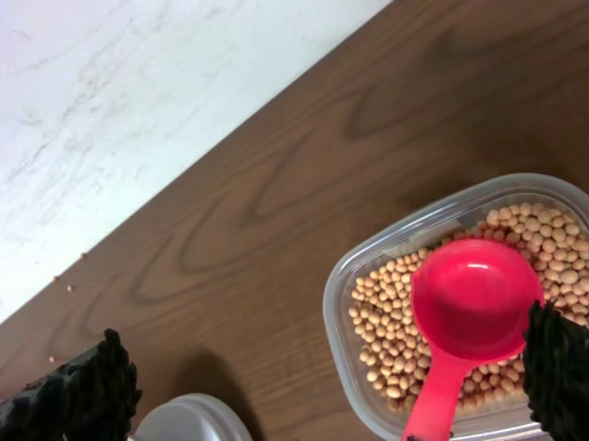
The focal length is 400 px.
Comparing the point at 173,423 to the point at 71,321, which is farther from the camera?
the point at 71,321

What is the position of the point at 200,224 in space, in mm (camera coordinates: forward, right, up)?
(440, -102, -5)

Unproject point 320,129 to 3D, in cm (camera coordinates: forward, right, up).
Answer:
(37.2, 2.5, 8.6)

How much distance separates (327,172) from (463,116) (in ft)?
0.40

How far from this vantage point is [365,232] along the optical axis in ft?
1.06

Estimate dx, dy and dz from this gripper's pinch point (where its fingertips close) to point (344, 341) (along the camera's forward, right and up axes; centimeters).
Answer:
(14.5, 2.6, -3.9)

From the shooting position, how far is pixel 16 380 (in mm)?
611

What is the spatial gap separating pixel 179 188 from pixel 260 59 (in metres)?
0.18

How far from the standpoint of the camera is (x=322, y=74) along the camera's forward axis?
1.265 feet

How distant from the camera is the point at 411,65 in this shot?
33.1 centimetres

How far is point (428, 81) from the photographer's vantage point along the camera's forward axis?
0.32 m

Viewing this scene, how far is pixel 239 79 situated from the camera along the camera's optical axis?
1.248 ft

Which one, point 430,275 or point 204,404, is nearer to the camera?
point 430,275

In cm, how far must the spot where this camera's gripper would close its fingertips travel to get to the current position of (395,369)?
15.7

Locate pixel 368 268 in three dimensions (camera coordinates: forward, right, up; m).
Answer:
(0.249, 0.047, -0.030)

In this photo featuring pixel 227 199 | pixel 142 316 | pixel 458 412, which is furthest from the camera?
pixel 142 316

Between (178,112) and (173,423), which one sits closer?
(173,423)

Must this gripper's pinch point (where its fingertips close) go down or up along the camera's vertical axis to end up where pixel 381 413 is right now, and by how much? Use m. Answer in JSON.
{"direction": "down", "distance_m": 0.073}

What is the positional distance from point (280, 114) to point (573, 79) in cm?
25.1

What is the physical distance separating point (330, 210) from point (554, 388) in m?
0.28

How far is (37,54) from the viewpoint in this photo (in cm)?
30.4

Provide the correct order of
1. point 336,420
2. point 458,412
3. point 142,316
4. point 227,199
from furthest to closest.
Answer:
point 142,316 > point 227,199 > point 336,420 > point 458,412

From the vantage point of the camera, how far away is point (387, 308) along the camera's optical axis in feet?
0.81

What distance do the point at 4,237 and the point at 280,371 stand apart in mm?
369

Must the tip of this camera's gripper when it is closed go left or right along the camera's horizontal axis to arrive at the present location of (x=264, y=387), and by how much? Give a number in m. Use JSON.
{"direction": "left", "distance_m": 0.030}

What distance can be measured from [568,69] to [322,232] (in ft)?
0.71

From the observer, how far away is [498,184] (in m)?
0.21
